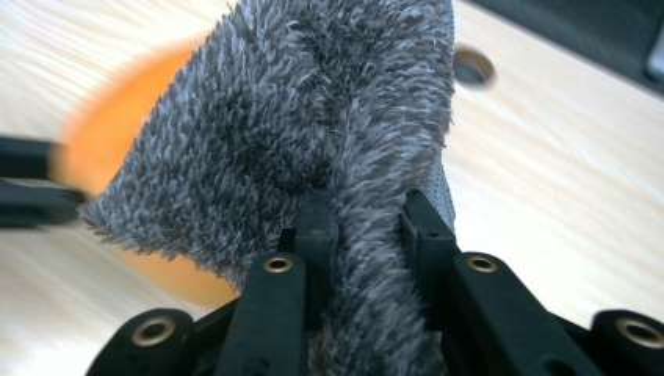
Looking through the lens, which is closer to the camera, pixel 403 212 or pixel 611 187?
pixel 403 212

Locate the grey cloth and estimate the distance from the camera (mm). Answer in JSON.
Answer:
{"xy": [313, 124], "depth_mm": 97}

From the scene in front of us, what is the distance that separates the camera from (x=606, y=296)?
0.768 ft

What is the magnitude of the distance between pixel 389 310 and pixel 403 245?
0.055 feet

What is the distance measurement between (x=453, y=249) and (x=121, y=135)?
0.143 meters

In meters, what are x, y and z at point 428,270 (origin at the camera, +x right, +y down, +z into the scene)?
(0.022, 0.018, 0.076)

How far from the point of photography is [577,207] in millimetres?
262

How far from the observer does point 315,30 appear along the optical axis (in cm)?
9.4

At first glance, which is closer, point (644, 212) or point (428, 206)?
point (428, 206)

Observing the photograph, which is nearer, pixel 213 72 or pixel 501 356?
pixel 501 356

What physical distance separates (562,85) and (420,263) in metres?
0.330

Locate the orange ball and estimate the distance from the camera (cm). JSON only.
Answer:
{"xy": [101, 133], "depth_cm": 14.7}

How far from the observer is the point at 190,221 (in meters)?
0.100

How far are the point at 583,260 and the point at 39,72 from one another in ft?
1.403

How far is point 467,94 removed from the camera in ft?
0.972

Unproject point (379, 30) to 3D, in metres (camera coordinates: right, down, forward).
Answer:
(0.014, -0.045, 0.095)

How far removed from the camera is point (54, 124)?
0.240 m

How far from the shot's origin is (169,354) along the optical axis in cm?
5.3

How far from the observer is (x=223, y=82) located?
0.091m
